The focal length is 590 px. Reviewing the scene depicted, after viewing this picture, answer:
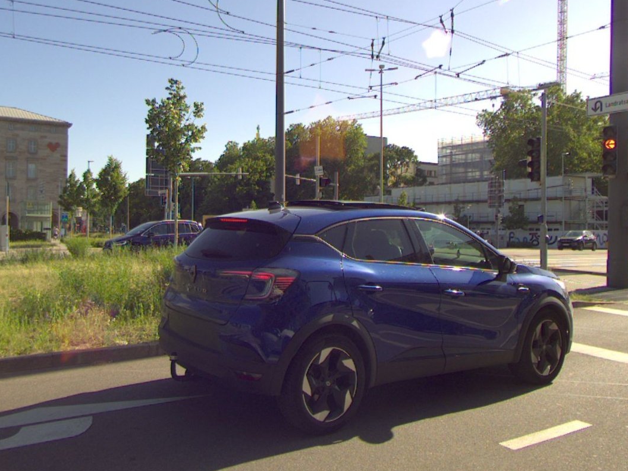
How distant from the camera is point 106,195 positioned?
41.4 metres

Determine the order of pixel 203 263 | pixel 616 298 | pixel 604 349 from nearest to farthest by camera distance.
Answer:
pixel 203 263, pixel 604 349, pixel 616 298

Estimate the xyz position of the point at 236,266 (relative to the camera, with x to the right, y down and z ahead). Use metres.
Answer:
(-0.54, 0.21, 4.06)

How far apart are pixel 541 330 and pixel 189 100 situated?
1636 cm

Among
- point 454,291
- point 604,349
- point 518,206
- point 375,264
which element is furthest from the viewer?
point 518,206

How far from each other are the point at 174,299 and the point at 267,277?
0.96 m

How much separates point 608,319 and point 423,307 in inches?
235

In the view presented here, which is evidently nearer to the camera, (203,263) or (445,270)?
(203,263)

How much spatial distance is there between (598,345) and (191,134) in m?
14.9

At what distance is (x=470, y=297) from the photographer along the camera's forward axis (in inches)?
206

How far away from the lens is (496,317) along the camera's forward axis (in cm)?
544

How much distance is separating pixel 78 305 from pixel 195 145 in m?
13.6

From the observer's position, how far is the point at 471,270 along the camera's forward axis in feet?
17.3

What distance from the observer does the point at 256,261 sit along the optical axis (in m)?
4.07

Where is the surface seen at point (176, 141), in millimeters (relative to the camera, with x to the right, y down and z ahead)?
(-4825, -3174, 20045)

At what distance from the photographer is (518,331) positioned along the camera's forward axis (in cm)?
570

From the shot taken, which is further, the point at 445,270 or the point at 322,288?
the point at 445,270

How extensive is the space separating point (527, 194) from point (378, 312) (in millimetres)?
80385

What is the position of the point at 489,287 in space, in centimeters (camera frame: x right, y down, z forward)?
(149, 43, 536)

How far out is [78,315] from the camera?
279 inches

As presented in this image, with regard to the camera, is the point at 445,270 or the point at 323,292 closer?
the point at 323,292

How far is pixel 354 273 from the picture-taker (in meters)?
4.36

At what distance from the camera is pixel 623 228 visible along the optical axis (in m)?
77.9
